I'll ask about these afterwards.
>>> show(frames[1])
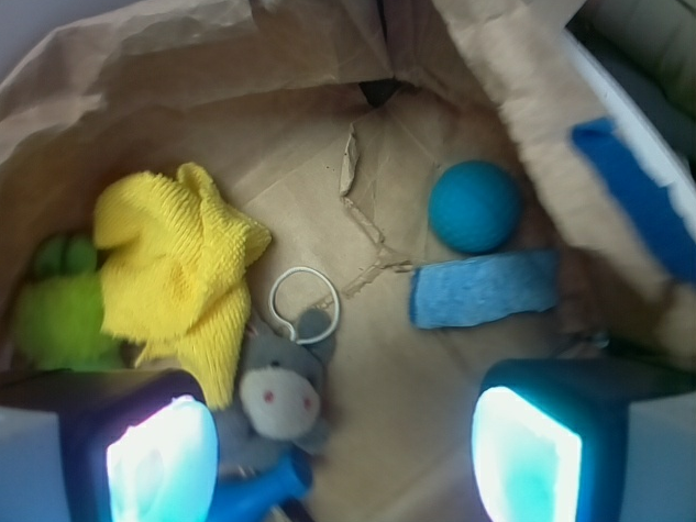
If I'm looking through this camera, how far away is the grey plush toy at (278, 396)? 5.1 inches
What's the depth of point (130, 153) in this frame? 5.7 inches
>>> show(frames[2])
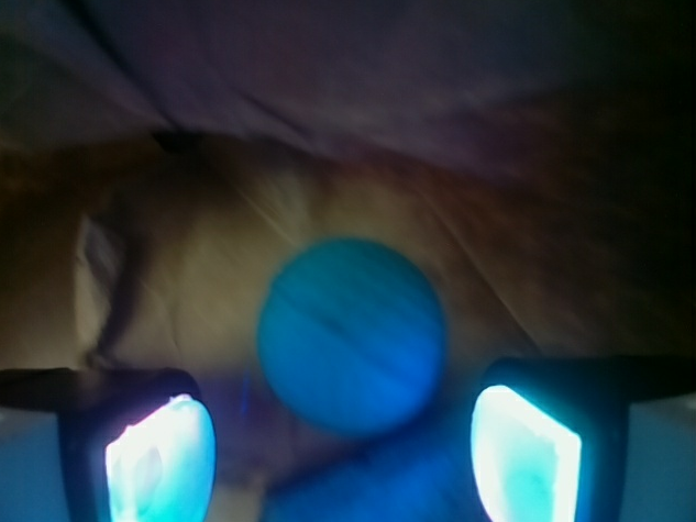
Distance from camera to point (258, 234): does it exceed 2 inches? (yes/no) yes
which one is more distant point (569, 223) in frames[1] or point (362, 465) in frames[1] point (362, 465) in frames[1]
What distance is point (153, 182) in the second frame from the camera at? 3.6 inches
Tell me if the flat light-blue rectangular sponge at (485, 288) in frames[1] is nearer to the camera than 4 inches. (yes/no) no
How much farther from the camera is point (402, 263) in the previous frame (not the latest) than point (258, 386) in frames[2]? 3.5 inches
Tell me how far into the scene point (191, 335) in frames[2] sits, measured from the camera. 3.4 inches
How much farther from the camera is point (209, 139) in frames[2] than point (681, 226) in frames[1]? 0.8 inches
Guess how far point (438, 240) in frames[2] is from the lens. 4.1 inches
